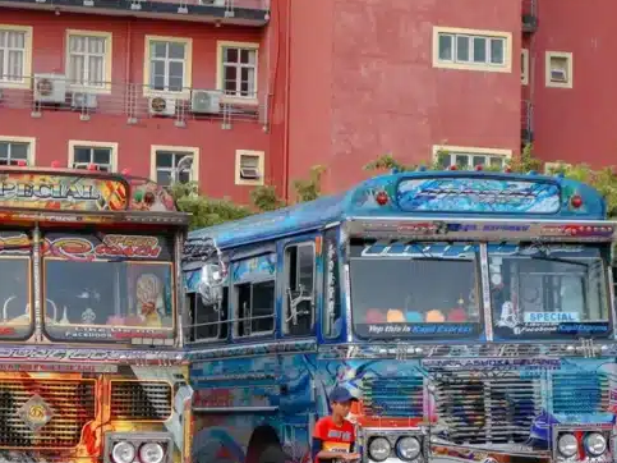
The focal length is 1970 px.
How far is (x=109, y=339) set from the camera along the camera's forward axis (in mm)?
16341

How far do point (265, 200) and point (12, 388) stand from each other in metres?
37.9

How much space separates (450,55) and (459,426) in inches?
1645

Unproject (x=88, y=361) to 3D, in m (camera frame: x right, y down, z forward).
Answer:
(-1.80, 1.07, 16.16)

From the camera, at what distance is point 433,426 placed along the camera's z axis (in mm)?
16933

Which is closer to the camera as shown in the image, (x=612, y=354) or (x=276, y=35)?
(x=612, y=354)

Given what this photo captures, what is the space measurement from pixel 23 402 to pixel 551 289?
483cm

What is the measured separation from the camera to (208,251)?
57.3 feet

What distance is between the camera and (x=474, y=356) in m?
17.1

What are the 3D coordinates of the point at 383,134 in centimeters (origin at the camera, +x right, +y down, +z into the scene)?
(217, -278, 5700)

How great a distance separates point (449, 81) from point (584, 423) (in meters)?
41.0

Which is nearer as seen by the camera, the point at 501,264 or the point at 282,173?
the point at 501,264

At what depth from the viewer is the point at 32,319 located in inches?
638

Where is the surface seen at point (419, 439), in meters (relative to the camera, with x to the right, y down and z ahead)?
(0.95, 1.77, 16.91)

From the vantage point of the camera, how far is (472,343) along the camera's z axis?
673 inches

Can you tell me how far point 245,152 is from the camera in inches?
2359

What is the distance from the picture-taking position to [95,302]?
1651cm

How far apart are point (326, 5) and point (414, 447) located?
41354mm

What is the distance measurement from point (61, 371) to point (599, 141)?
5051 centimetres

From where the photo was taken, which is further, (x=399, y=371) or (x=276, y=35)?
(x=276, y=35)

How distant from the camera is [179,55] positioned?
6075 cm
